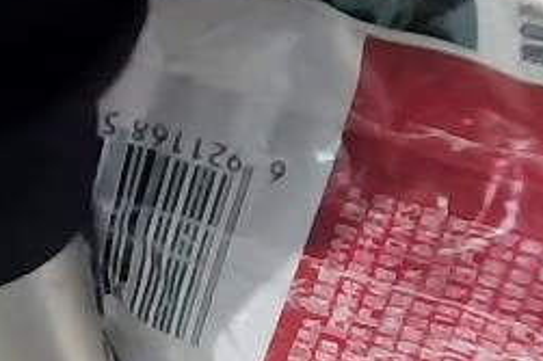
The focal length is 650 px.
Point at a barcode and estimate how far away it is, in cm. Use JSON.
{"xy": [171, 208], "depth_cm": 8.0}
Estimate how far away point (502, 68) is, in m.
0.08
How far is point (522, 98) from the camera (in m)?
0.08
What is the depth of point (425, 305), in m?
0.08
